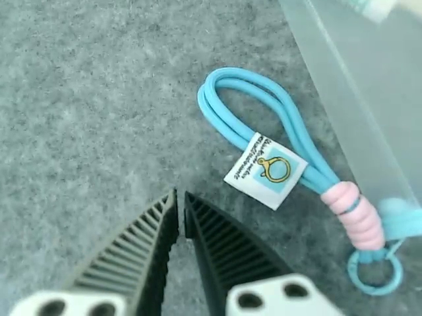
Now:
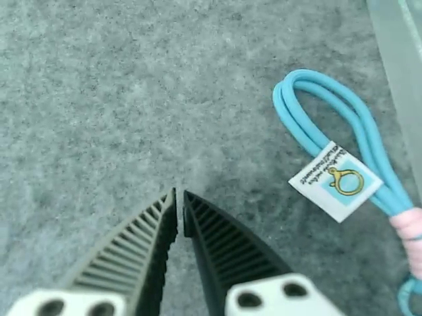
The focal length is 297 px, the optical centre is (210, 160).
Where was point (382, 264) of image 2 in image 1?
[327, 242]
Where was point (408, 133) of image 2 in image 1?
[332, 111]
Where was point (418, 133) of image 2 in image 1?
[341, 110]
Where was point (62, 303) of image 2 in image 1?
on the gripper
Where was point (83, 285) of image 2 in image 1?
on the gripper
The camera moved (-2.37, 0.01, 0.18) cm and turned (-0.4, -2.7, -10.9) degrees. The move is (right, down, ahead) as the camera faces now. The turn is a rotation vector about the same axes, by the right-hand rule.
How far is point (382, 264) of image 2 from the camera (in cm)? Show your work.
Match in image 1: (327, 242)
Lens distortion: small
Corrected for the turn = (327, 242) rotated by (0.4, 2.7, 10.9) degrees = (325, 264)
Disparity in x = 325 − 382 = -57 px
Pixels from centre = 325 − 210 = 115 px
Depth = (focal length × move right − pixels from centre × move ahead) ÷ disparity = (297 × (-2.37) − 115 × 0.18) ÷ (-57) = (-703.89 − 20.7) ÷ (-57) = -724.59 ÷ (-57) = 12.7 cm
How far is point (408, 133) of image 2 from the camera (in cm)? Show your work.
Match in image 1: (332, 111)
Lens distortion: small
Corrected for the turn = (332, 111) rotated by (0.4, 2.7, 10.9) degrees = (356, 134)
Disparity in x = 356 − 408 = -52 px
Pixels from centre = 356 − 210 = 146 px
Depth = (focal length × move right − pixels from centre × move ahead) ÷ disparity = (297 × (-2.37) − 146 × 0.18) ÷ (-52) = (-703.89 − 26.28) ÷ (-52) = -730.17 ÷ (-52) = 14.0 cm
